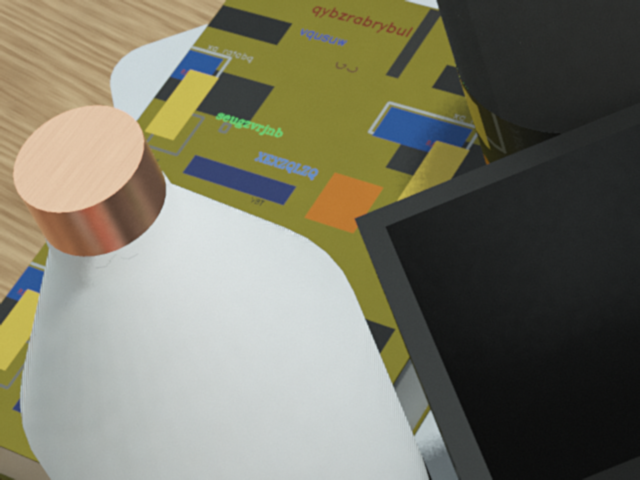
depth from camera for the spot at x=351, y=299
~504 millimetres
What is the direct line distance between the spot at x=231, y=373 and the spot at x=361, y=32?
~392 millimetres
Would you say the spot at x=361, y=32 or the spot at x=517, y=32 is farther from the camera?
The spot at x=361, y=32
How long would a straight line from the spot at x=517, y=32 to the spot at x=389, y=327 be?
~183 millimetres
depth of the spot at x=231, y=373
~470 millimetres
